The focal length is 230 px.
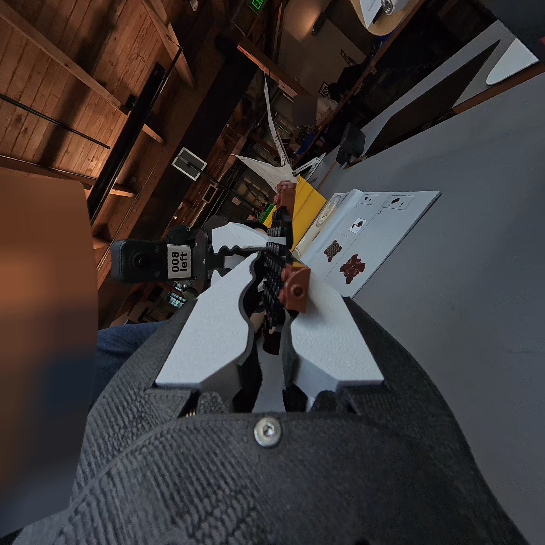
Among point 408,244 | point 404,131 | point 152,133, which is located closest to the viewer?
point 408,244

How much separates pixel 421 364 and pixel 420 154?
0.947 feet

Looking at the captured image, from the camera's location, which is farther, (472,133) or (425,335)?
(472,133)

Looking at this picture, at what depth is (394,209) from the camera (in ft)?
0.942

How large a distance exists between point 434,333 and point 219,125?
573.5cm

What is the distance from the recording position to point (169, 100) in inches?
176.00

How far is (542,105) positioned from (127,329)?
0.623 metres

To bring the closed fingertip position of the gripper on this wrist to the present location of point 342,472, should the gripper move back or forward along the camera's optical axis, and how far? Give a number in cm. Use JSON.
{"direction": "back", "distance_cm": 10.9}

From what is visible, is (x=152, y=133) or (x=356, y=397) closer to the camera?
(x=356, y=397)

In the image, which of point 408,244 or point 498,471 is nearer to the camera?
point 498,471

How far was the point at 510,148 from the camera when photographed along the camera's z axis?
0.600 feet

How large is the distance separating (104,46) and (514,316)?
14.396ft

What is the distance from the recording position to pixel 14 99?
2274 mm

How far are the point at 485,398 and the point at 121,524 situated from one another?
5.99 inches

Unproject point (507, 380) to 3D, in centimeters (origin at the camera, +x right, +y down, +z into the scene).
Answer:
(11.3, 5.2, 11.0)

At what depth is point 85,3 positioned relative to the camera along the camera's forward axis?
2.344 meters

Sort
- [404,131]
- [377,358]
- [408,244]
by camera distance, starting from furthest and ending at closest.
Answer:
[404,131], [408,244], [377,358]

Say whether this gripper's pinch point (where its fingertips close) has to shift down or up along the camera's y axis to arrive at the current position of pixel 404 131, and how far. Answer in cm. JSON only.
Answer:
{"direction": "up", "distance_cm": 23.4}

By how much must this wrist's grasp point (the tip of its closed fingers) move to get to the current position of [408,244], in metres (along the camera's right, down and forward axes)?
(0.137, -0.015, 0.075)

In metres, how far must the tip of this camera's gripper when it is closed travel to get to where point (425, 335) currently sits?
0.122

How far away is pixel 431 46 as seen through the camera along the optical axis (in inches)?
71.26

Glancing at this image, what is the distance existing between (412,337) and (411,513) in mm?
150

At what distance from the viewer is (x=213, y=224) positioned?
232 millimetres

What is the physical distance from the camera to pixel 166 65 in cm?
387.1

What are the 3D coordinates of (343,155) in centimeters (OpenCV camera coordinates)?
(20.9, -34.5, 67.3)

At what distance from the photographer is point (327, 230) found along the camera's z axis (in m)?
0.447

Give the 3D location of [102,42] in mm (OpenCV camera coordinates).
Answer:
(-2020, -2723, 2710)
